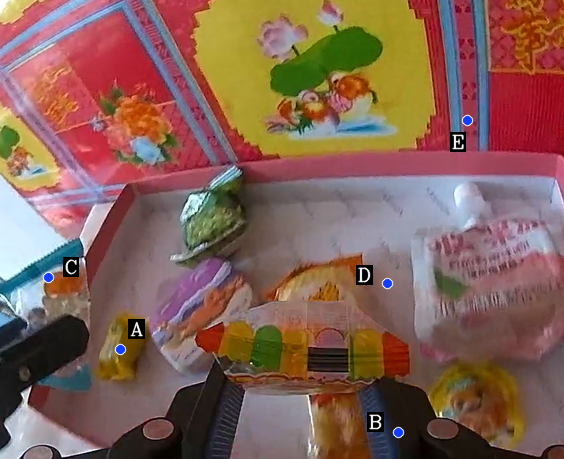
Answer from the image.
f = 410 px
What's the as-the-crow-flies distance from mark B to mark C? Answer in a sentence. Taking depth into account, mark B and mark C are 16.5 cm apart.
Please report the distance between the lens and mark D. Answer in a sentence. From where the picture was taken, mark D is about 19.8 cm away.
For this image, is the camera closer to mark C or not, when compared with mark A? yep
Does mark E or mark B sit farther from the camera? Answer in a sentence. Comparing how far mark E and mark B are from the camera, the farther is mark E.
